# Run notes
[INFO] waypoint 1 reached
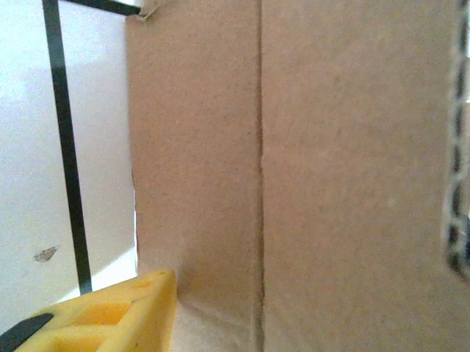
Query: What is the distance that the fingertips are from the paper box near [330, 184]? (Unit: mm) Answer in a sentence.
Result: I'd put it at 48 mm.
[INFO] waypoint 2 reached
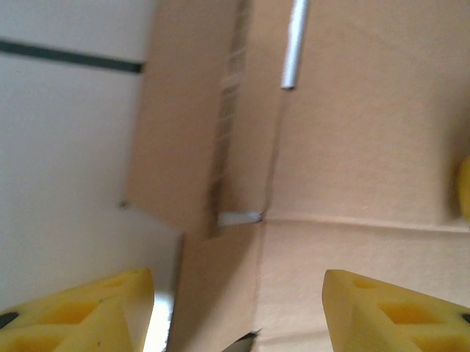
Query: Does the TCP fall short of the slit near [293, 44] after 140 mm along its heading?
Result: no
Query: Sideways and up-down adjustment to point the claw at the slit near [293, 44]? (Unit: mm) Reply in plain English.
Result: 23 mm right and 69 mm up to line up with the slit near [293, 44].
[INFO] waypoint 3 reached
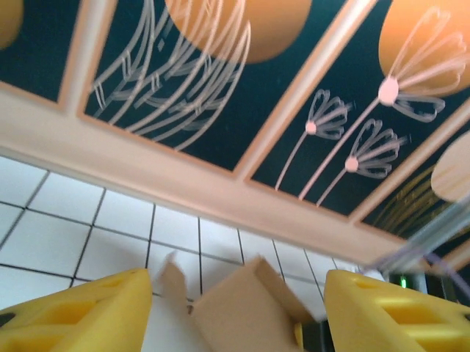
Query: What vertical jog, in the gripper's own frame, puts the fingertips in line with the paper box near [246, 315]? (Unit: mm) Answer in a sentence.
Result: You need 342 mm down.
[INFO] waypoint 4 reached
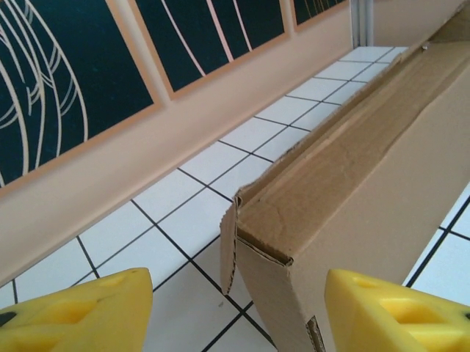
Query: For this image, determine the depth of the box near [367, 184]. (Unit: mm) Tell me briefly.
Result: About 169 mm from the camera.
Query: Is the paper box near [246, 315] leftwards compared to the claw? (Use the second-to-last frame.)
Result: no
